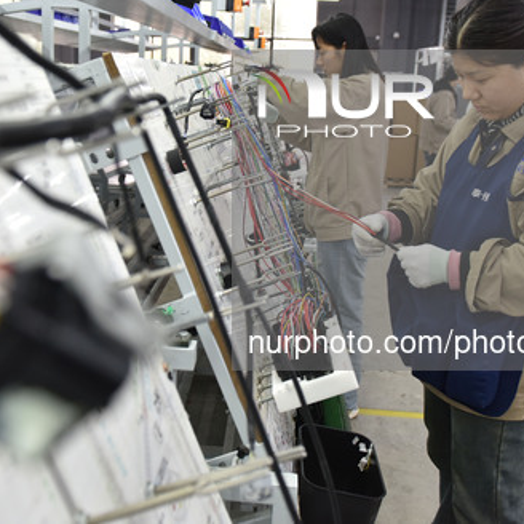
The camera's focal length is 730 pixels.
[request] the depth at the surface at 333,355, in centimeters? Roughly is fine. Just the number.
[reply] 193
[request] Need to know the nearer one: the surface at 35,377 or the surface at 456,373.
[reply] surface at 35,377
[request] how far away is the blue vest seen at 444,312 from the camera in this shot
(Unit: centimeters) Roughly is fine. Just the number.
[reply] 170
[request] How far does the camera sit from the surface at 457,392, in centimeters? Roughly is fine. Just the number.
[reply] 158
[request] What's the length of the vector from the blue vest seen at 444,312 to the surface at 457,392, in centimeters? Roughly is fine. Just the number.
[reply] 20
